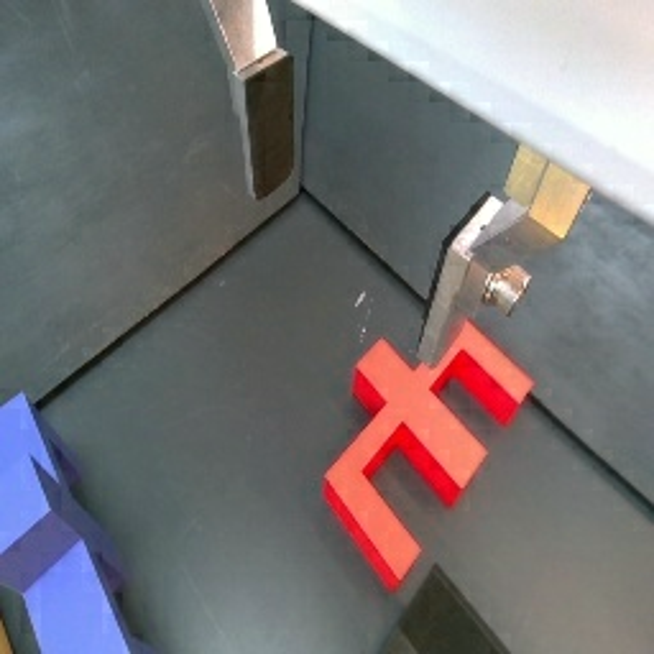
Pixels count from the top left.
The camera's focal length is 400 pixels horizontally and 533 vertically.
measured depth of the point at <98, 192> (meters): 0.330
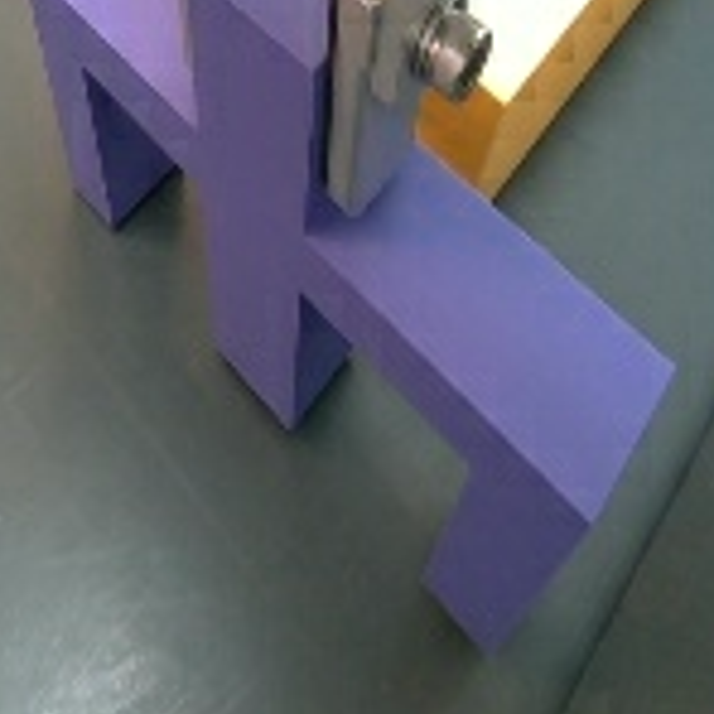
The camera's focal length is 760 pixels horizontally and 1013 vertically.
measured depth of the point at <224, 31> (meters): 0.132
